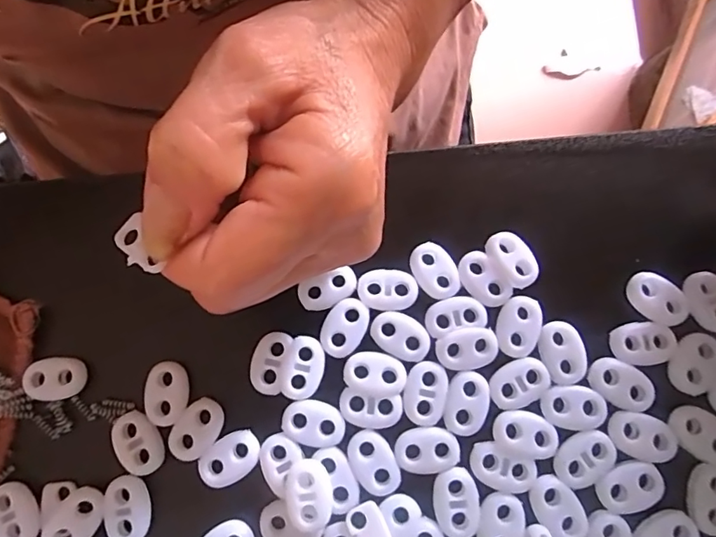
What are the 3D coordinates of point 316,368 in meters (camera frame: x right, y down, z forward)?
(-0.015, 0.036, 0.185)

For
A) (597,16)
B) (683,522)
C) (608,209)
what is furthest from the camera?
(597,16)

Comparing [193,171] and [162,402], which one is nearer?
[193,171]

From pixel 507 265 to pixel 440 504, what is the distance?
0.09 meters

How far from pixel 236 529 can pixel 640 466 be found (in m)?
0.14

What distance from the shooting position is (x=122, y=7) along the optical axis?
0.18 metres

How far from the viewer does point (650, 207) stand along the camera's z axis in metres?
0.21

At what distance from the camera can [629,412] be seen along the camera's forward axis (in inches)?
7.14

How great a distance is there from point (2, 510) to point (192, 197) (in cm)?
14.1

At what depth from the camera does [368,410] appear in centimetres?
18.2

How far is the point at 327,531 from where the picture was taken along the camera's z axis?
0.17m

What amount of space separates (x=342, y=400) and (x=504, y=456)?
0.194ft

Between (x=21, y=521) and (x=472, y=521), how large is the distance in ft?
0.51

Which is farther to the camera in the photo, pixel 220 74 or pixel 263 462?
pixel 263 462

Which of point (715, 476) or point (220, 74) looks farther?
point (715, 476)

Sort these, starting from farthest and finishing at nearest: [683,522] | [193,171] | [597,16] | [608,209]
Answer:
[597,16], [608,209], [683,522], [193,171]

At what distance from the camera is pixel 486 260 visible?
191 mm

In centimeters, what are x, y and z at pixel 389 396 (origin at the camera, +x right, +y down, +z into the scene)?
(1.1, 4.6, 18.4)

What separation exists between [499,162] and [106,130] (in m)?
0.23

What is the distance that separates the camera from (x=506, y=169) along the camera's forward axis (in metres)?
0.21

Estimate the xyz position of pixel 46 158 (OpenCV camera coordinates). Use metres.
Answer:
(-0.231, -0.081, 0.369)

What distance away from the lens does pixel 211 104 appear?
0.12 m

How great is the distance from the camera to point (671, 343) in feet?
0.61
